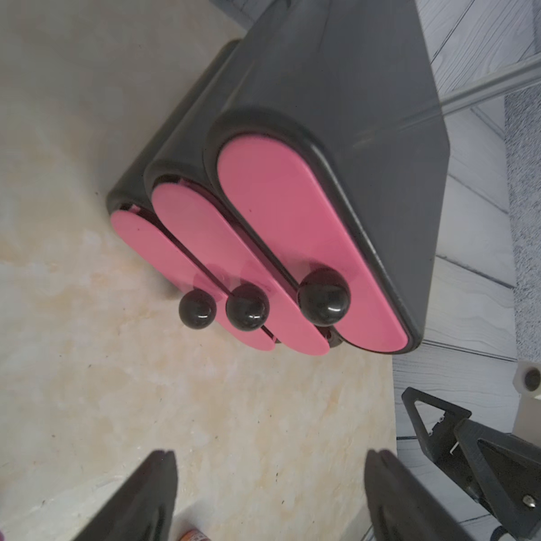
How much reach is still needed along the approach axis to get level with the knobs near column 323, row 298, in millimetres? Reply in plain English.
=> The approach-axis offset between the TCP and the knobs near column 323, row 298 is 83 millimetres.
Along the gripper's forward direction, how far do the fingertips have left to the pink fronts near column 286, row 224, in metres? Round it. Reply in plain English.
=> Ignoring sideways offset, the pink fronts near column 286, row 224 is ahead of the fingertips along the tool axis by 0.09 metres.
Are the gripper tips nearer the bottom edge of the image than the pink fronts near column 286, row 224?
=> Yes.
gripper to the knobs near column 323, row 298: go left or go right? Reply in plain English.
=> Measured against the claw, the knobs near column 323, row 298 lies right.
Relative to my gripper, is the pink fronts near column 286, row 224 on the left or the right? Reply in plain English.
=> With the gripper as reference, the pink fronts near column 286, row 224 sits to the right.
